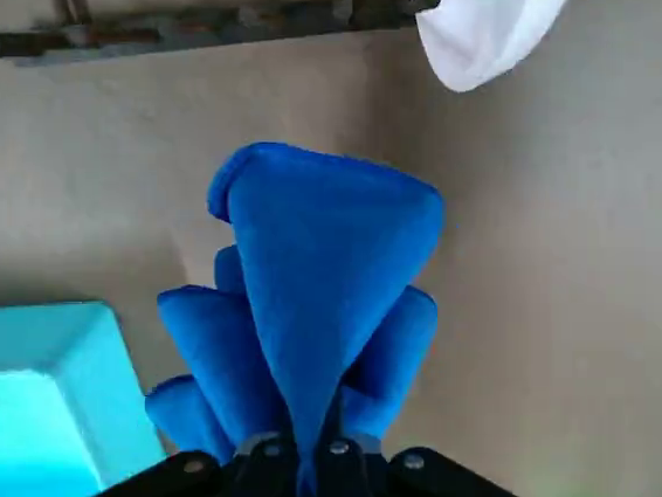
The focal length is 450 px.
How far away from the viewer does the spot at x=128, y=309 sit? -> 40.2 centimetres
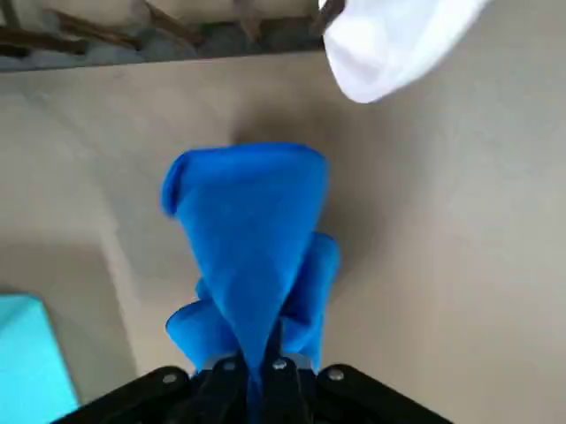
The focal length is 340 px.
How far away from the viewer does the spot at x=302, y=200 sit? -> 17.4 centimetres
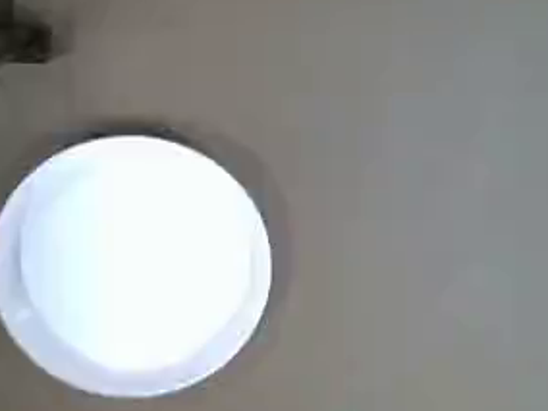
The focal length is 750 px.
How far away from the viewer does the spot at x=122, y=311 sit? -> 51.2 centimetres
